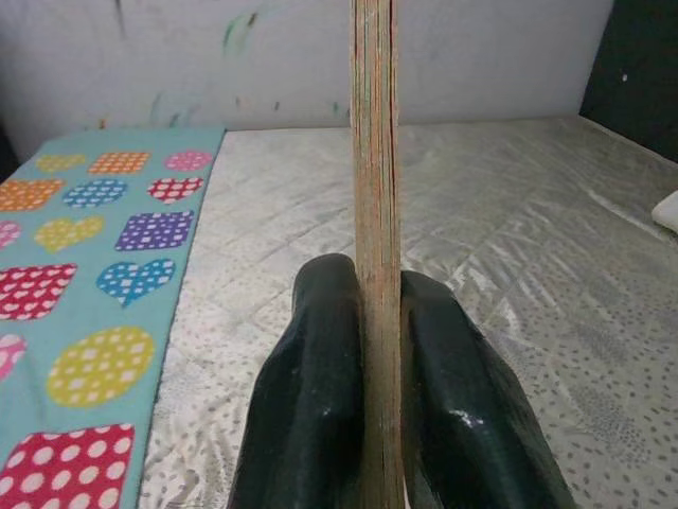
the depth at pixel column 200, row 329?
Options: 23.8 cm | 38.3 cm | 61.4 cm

61.4 cm

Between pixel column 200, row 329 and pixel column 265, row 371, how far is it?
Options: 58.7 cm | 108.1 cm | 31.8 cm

58.7 cm

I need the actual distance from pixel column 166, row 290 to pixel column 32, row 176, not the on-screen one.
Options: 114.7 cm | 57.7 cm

57.7 cm

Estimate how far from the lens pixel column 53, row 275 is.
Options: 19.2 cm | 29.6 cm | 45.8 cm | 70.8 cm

70.8 cm

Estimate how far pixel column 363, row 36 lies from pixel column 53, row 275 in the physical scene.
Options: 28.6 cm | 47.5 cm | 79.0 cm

79.0 cm

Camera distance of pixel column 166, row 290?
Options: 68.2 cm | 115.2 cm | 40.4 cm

68.2 cm

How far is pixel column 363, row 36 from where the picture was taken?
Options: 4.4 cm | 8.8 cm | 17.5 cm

8.8 cm

